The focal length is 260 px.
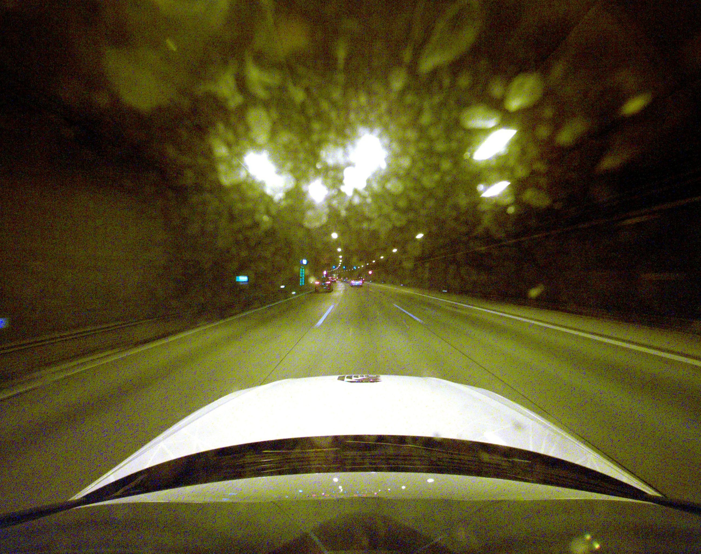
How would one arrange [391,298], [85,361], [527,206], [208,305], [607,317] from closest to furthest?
1. [85,361]
2. [607,317]
3. [208,305]
4. [527,206]
5. [391,298]

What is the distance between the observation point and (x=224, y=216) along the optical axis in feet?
41.7

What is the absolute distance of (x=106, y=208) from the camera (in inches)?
264

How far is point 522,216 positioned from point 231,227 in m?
15.2

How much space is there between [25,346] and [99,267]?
212cm

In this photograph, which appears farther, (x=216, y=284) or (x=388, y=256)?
(x=388, y=256)

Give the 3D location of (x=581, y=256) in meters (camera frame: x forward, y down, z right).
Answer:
(11.28, -0.81, 9.70)

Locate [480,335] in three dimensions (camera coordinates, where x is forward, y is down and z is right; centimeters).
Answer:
(668, 151, 320)

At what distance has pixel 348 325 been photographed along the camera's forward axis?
8.41 m

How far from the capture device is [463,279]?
23.0 metres

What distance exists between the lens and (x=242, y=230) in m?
15.1

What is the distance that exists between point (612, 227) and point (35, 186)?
16.7 m

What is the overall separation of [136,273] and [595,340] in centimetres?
1214

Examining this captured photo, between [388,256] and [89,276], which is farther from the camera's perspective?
[388,256]

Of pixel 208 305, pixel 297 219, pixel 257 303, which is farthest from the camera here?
pixel 297 219

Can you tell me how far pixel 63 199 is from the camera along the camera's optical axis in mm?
5727

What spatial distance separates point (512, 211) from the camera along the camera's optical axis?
13284 millimetres

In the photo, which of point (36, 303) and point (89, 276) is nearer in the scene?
point (36, 303)

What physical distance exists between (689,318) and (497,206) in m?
7.36

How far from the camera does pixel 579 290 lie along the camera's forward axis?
37.0 feet

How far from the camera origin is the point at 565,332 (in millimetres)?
6890

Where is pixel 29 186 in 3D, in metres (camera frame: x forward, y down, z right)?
(5.13, -1.71, -6.37)

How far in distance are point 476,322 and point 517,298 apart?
8.92 m
